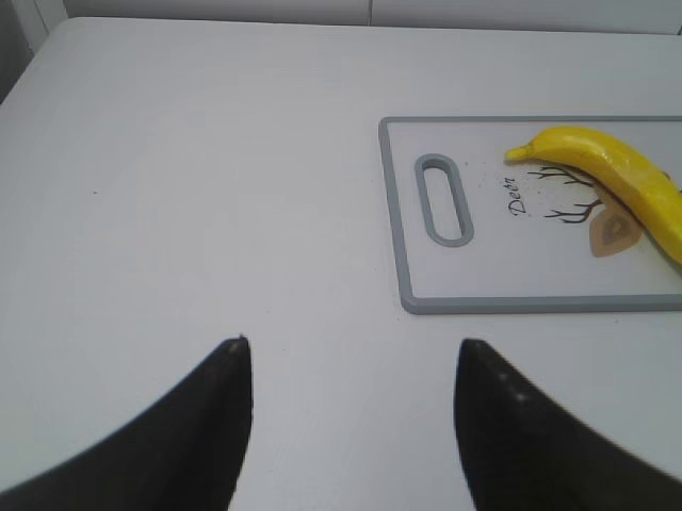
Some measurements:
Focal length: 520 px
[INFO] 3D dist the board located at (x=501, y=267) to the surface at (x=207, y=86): 36.8 centimeters
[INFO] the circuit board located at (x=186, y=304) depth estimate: No circuit board in this image
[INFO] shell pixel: Not in the image
